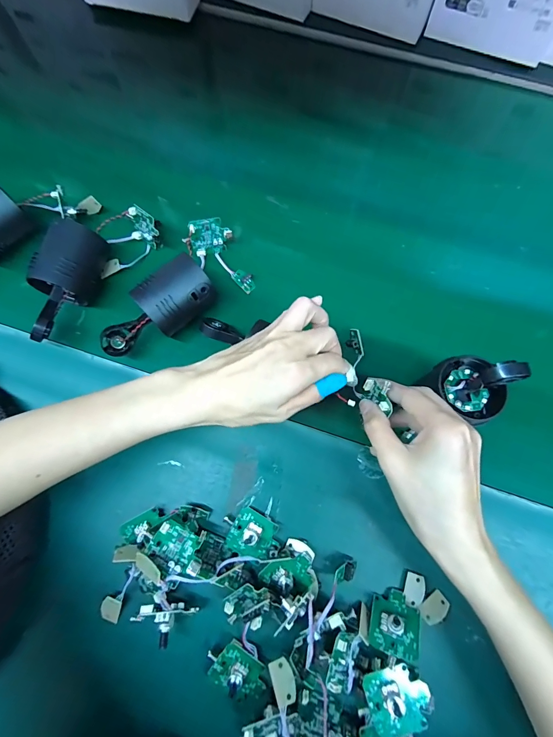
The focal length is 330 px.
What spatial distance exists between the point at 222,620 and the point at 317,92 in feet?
2.376

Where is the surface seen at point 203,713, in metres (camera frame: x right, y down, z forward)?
(-0.056, 0.265, 0.254)

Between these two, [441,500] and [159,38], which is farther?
[159,38]

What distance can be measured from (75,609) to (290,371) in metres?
0.266

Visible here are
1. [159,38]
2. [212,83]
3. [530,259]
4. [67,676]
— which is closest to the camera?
[67,676]

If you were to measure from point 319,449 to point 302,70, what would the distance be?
0.587 meters

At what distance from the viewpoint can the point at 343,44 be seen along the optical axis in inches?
18.89

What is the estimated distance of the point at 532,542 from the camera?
286 mm

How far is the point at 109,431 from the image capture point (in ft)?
0.702

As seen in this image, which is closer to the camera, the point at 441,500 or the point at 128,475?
the point at 441,500

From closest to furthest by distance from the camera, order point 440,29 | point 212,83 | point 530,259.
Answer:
point 440,29 → point 212,83 → point 530,259

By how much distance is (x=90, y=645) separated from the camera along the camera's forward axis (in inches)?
10.56

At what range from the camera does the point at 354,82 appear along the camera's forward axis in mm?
517

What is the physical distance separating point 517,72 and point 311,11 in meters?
0.285

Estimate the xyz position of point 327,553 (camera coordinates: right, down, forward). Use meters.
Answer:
(0.044, 0.161, 0.289)

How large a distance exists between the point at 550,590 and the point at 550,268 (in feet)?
4.481

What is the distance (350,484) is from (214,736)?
21.3 cm

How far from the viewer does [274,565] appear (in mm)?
275

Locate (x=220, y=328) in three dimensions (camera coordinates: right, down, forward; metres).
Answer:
(-0.053, -0.038, 0.313)

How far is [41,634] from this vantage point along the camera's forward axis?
26.9cm

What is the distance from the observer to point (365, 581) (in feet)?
0.932

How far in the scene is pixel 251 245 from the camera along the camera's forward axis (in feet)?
2.723

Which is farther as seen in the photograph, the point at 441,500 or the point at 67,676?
the point at 67,676
